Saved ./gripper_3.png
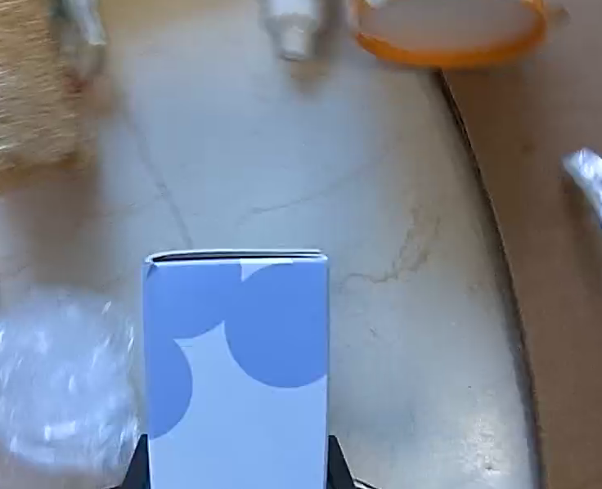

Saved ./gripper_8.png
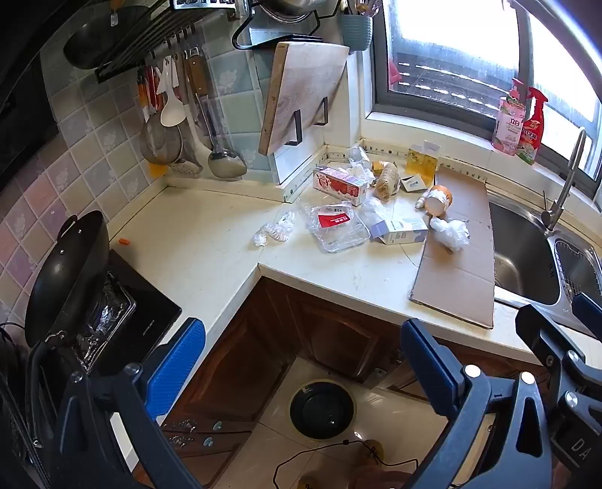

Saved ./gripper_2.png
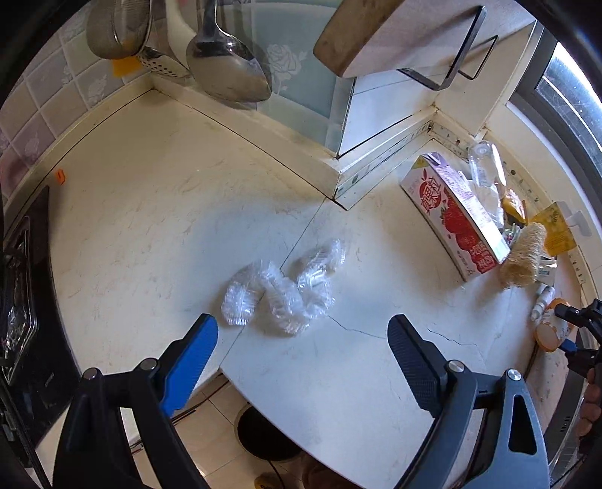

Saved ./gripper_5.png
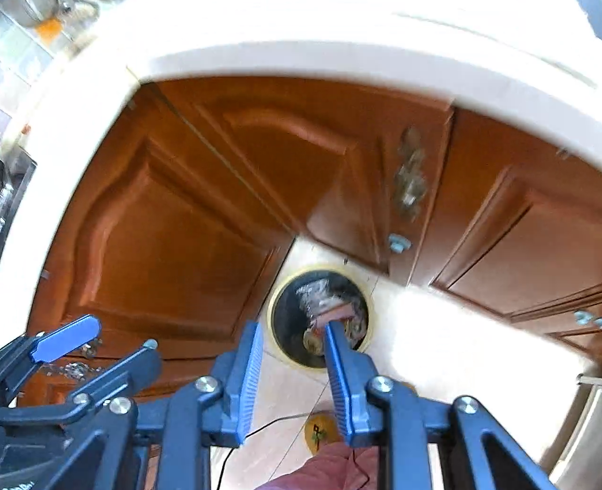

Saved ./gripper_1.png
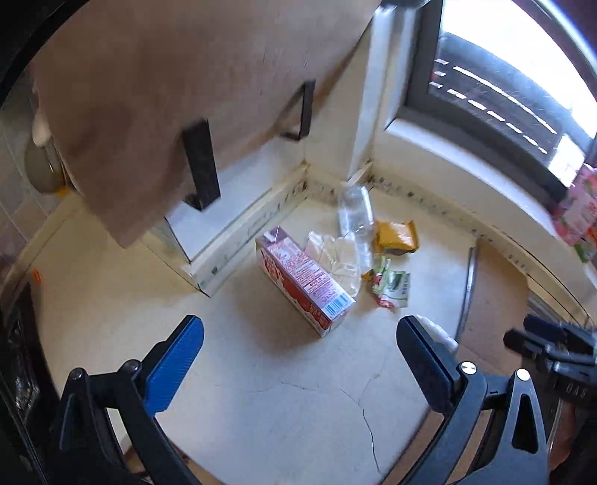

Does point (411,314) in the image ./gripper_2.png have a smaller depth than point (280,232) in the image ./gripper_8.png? yep
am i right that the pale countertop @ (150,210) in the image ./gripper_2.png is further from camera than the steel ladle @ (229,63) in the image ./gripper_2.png yep
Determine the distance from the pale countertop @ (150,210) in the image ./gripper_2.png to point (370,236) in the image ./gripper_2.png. 23.8 centimetres
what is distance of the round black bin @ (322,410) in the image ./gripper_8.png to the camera 81.9 centimetres
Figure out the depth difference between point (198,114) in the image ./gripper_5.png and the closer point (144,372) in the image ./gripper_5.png 22.8 centimetres
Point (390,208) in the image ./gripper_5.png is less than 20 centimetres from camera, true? nope
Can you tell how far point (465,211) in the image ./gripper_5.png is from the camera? 25.7 centimetres
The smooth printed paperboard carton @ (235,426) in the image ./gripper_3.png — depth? 8.0 centimetres
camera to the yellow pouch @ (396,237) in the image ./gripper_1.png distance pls 31.9 centimetres
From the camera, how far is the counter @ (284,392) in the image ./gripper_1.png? 22.3 centimetres
